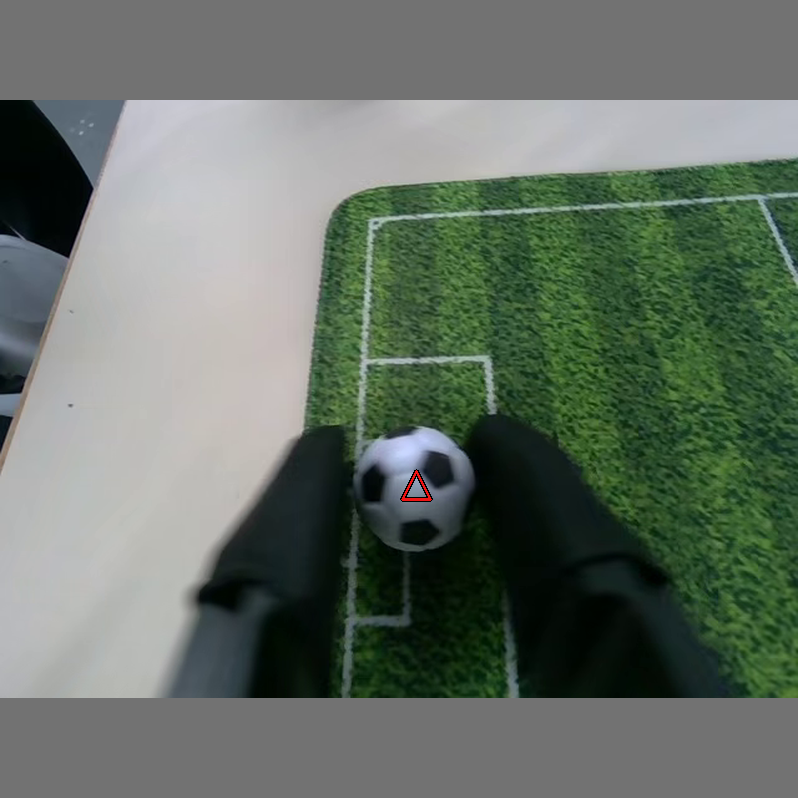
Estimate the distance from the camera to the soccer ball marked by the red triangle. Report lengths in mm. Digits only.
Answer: 80
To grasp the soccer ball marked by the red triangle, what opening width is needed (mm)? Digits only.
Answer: 20
